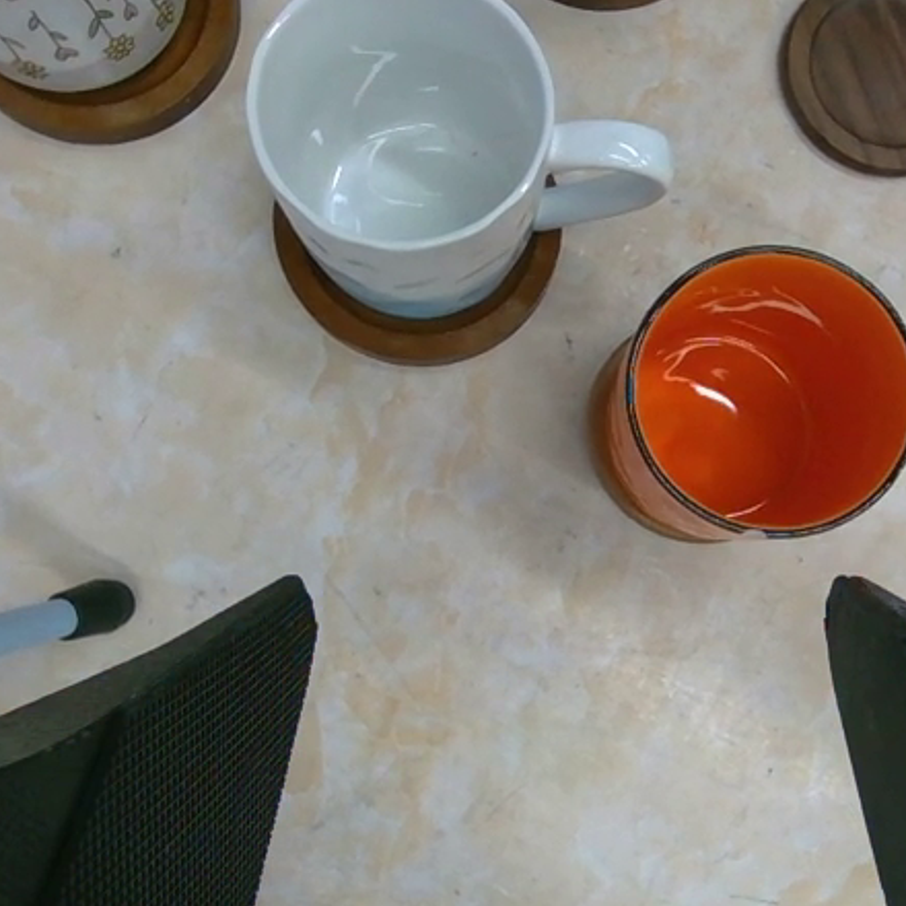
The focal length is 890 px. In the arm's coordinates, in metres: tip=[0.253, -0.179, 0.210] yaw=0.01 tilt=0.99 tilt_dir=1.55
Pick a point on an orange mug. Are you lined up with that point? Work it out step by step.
Orange mug: pixel (769, 381)
Going straight down, the gripper lands at: (543, 599)
Offset right in the picture ≈ 0.086 m
Offset up in the picture ≈ 0.083 m
Picture right, in the arm's axes = (cos(yaw), sin(yaw)) = (cos(0.01), sin(0.01)) = (1.000, 0.010)
Picture up, in the arm's axes = (-sin(yaw), cos(yaw)) = (-0.010, 1.000)
Move = offset right × picture right + offset up × picture up = 0.086 × (1.000, 0.010) + 0.083 × (-0.010, 1.000) = (0.085, 0.084) m
Target = tip + move = (0.253, -0.179) + (0.085, 0.084) = (0.338, -0.095) m
Length of the move = √(0.085² + 0.084²) = 0.120 m
Lined up (within 0.02 m)? 0.120 ≥ 0.02, so no
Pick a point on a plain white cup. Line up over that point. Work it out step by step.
Plain white cup: pixel (410, 145)
Going straight down, the gripper lands at: (543, 599)
Offset right in the picture ≈ -0.052 m
Offset up in the picture ≈ 0.173 m
Picture right, in the arm's axes = (cos(yaw), sin(yaw)) = (cos(0.01), sin(0.01)) = (1.000, 0.010)
Picture up, in the arm's axes = (-sin(yaw), cos(yaw)) = (-0.010, 1.000)
Move = offset right × picture right + offset up × picture up = -0.052 × (1.000, 0.010) + 0.173 × (-0.010, 1.000) = (-0.054, 0.172) m
Target = tip + move = (0.253, -0.179) + (-0.054, 0.172) = (0.199, -0.007) m
Length of the move = √((-0.054)² + 0.172²) = 0.180 m
Lined up to begin with (within 0.02 m)? 0.180 ≥ 0.02, so no
